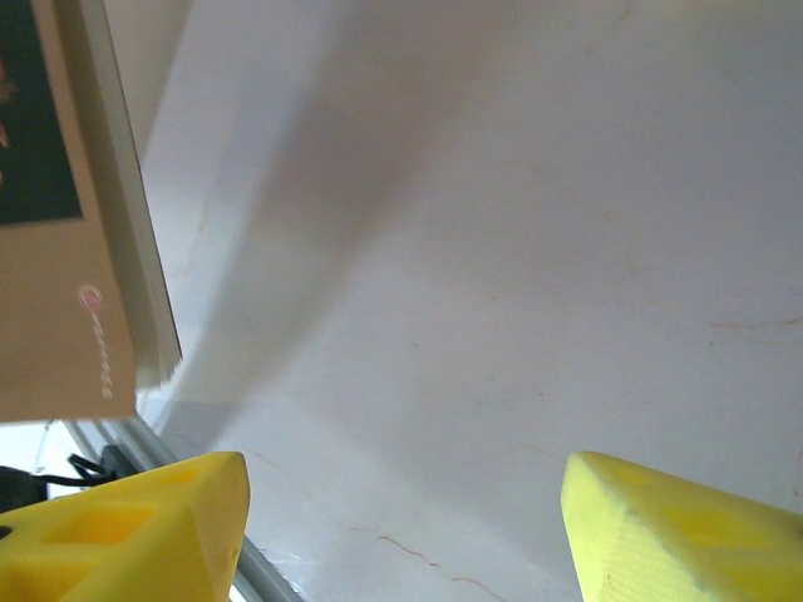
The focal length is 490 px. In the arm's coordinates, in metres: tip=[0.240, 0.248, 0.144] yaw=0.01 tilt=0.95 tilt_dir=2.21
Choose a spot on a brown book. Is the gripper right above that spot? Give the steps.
Brown book: pixel (55, 277)
Spot straight below the gripper: (621, 452)
Error right in the image ≈ -0.114 m
Error up in the image ≈ 0.053 m
Image right, in the arm's axes = (cos(yaw), sin(yaw)) = (cos(0.01), sin(0.01)) = (1.000, 0.010)
Image up, in the arm's axes = (-sin(yaw), cos(yaw)) = (-0.010, 1.000)
Move = error right · image right + error up · image up = -0.114 · (1.000, 0.010) + 0.053 · (-0.010, 1.000) = (-0.115, 0.052) m
Target = tip + move = (0.240, 0.248) + (-0.115, 0.052) = (0.125, 0.300) m
Length of the move = √((-0.115)² + 0.052²) = 0.126 m
Lined up (within 0.02 m)? 0.126 ≥ 0.02, so no
